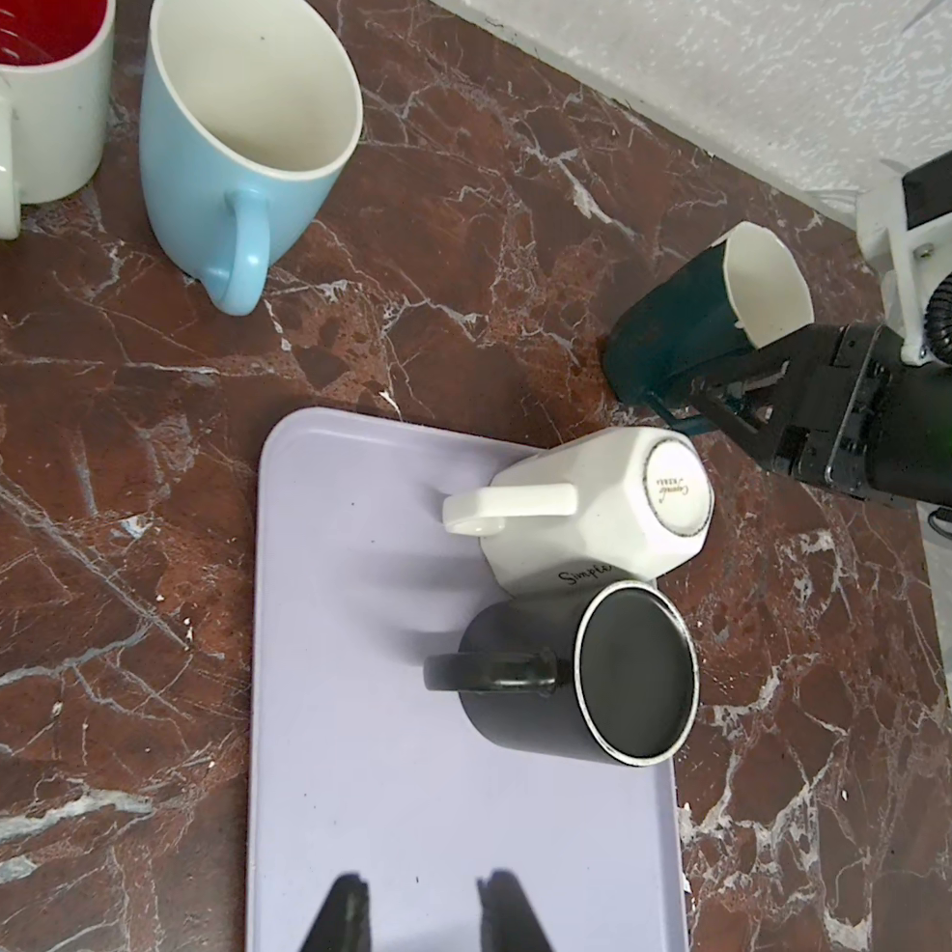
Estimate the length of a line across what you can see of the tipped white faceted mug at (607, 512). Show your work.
Actual size ≈ 12.3 cm
Edge pixels: (486, 555), (708, 477)
Size in pixels = √((708 − 486)² + (555 − 477)²) = 235 px
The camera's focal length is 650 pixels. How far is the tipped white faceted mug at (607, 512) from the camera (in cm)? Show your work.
Distance = focal length × actual size / size in pixels = 650 × 12.3 / 235 = 34.0 cm
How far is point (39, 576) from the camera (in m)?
0.277
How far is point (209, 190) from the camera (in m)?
0.256
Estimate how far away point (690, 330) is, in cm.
40.2
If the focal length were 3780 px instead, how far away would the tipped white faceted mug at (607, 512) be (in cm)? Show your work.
Distance = focal length × actual size / size in pixels = 3780 × 12.3 / 235 = 197.8 cm
